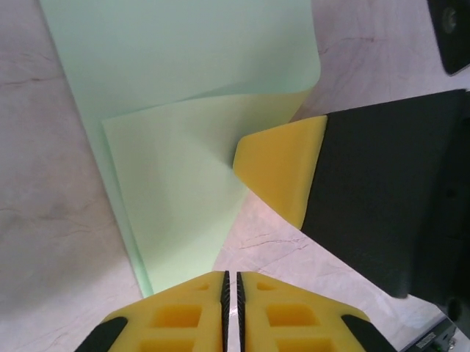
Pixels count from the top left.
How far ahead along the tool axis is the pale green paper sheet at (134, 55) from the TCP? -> 2.5 cm
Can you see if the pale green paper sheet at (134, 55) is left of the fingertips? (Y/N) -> Y
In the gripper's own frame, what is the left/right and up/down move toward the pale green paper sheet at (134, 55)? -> left: 2.9 cm, up: 6.7 cm
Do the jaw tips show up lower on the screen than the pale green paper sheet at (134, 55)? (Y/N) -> Y
